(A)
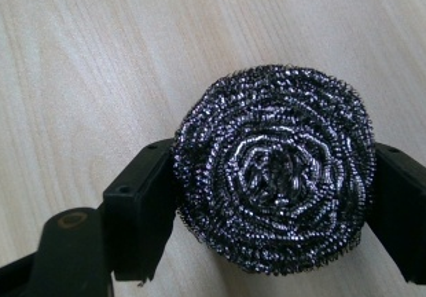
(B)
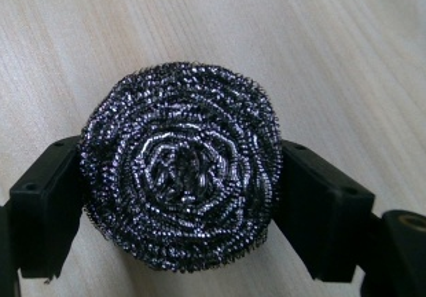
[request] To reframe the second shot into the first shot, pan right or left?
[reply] left
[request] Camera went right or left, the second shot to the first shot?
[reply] left
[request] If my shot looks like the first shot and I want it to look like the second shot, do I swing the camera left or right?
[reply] right
